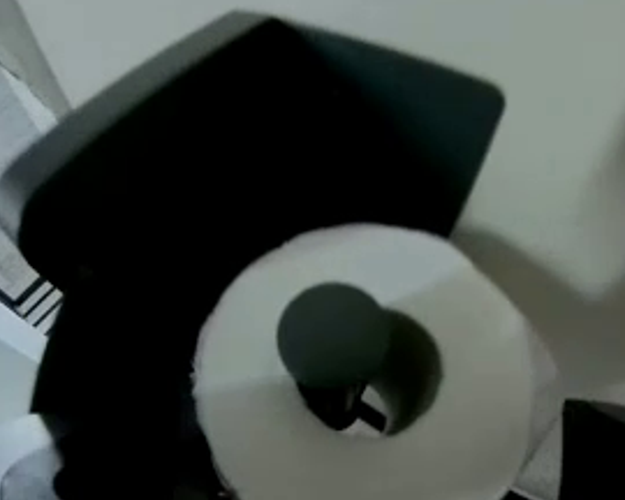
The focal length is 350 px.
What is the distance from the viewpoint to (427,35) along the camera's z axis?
9.5cm

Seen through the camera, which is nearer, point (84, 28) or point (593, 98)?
point (593, 98)

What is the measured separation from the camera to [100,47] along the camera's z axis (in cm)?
20.7

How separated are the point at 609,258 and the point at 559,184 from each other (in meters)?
0.04

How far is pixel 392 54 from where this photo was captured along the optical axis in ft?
0.35

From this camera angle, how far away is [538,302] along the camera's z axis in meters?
0.16

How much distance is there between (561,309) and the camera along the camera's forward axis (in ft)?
0.49

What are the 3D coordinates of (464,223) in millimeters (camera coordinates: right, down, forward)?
(70, -12, 150)

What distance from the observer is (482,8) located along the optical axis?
0.255 ft

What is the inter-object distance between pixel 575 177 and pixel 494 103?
4.0 centimetres

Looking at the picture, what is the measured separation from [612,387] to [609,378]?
0.01 m

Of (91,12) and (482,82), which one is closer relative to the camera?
(482,82)

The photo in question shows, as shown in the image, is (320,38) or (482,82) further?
(320,38)

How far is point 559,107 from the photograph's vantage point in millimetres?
86

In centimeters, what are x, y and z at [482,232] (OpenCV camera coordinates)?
(7.8, -0.7, 14.8)

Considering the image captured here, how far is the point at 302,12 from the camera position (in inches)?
4.46

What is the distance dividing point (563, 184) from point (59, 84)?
1.546 feet

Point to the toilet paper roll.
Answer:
(315, 494)
